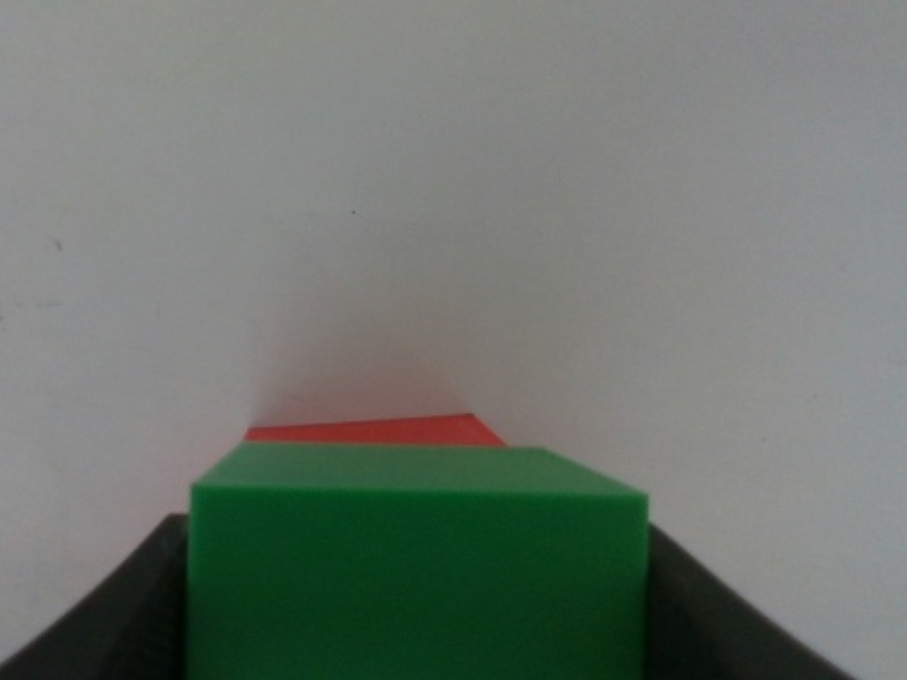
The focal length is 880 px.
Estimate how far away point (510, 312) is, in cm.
19.5
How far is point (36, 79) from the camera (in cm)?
18.2
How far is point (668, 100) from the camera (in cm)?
19.4
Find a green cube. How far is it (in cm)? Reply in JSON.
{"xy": [416, 575], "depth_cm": 10.5}
